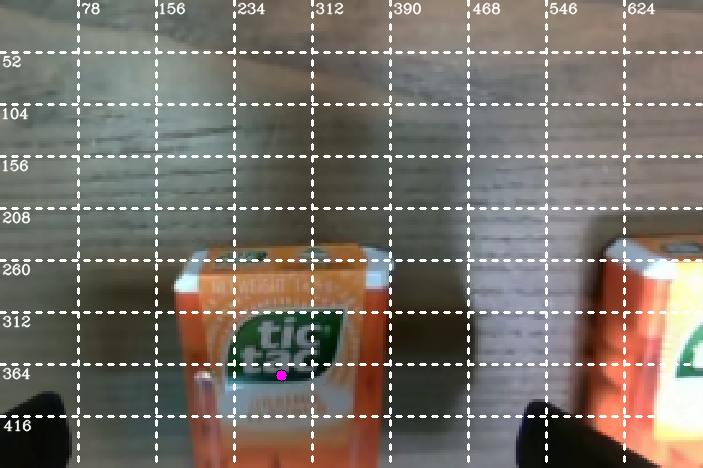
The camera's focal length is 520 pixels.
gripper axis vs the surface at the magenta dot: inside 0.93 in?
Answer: Yes.
